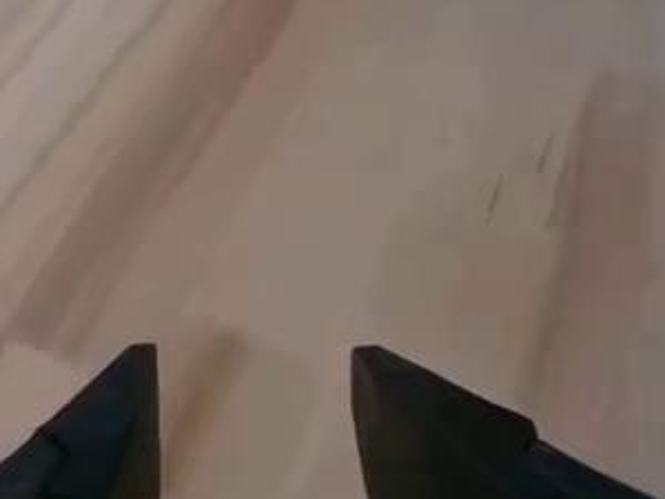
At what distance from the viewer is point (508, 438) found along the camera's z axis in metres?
0.08

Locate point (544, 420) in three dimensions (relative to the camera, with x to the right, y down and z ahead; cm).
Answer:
(5.3, 4.4, 19.5)

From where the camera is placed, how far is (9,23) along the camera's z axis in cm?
27.5

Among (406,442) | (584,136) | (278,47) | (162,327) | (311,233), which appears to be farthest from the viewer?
(278,47)

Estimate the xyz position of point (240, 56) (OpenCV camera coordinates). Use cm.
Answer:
(-3.5, -7.2, 26.7)

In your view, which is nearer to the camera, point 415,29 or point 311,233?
point 311,233

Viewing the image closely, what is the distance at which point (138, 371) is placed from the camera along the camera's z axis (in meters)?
0.09

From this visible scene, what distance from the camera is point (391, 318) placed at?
0.686 feet

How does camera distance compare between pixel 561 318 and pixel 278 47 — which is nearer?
pixel 561 318

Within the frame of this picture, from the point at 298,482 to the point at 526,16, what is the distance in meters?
0.20

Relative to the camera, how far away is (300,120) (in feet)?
0.82

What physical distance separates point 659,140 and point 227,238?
0.14 meters

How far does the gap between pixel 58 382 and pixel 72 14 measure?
6.38 inches

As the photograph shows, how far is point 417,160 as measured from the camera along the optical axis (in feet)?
0.80

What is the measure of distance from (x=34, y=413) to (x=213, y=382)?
0.05 meters

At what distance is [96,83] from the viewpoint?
0.26 metres

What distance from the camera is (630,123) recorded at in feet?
0.84

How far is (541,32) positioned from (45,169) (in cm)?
18.6

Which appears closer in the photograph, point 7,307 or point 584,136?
point 7,307

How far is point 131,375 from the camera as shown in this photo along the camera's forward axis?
88 mm

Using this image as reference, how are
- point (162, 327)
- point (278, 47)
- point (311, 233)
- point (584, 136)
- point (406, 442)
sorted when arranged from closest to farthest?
point (406, 442), point (162, 327), point (311, 233), point (584, 136), point (278, 47)

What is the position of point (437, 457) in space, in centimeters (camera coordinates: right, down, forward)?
(1.1, 2.3, 8.1)
